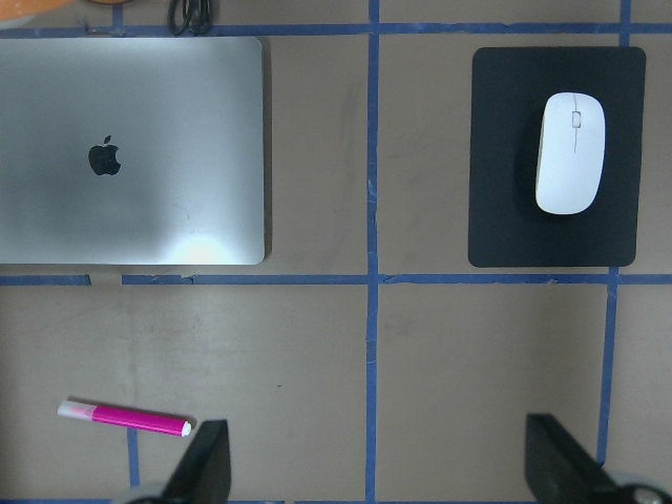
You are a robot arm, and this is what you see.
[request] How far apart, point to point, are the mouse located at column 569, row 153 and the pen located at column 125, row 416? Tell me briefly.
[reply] Just about 49.5 cm.
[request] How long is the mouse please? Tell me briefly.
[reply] Around 11.1 cm long.
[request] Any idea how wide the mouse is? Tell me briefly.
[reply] That'd be about 6.0 cm.
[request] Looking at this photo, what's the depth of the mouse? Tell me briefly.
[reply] The camera is 43.9 cm from the mouse.
